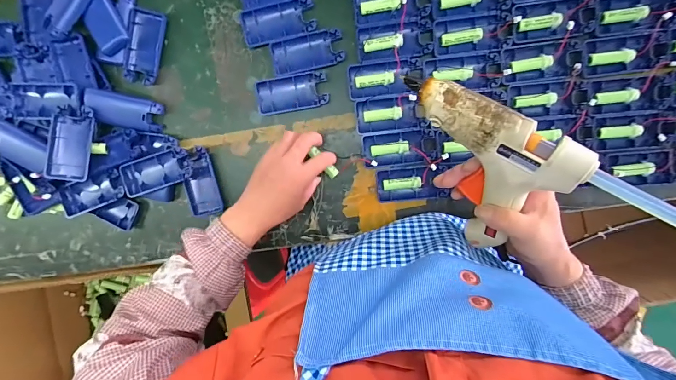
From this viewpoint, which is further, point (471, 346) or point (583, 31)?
point (583, 31)

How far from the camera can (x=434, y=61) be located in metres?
0.428

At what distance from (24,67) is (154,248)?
29.0cm

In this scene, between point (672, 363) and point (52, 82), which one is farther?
point (52, 82)

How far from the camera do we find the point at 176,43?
459 mm

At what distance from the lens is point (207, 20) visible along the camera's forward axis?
1.485ft

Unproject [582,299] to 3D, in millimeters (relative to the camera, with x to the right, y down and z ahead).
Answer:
(234, 105, 326)

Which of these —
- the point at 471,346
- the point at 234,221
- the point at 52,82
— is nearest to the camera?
the point at 471,346

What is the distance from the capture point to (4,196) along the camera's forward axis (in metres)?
0.491

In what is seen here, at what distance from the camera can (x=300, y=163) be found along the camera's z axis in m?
0.404

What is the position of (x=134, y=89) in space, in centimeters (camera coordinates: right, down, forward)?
(-28.0, -13.8, 46.8)

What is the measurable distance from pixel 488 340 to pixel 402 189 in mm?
247

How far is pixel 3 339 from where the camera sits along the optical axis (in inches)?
22.52

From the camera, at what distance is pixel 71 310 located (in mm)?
703

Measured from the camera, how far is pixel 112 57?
45.2 centimetres

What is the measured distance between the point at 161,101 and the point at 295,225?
0.253 meters

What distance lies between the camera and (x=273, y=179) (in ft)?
1.314

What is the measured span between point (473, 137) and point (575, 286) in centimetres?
18.1

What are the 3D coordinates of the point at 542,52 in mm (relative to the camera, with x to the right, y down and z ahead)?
(250, -168, 416)

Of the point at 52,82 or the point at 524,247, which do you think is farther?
the point at 52,82

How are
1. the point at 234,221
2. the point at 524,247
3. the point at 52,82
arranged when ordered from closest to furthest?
the point at 524,247 < the point at 234,221 < the point at 52,82

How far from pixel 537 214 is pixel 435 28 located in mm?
261

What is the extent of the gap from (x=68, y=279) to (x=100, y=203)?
0.155 metres
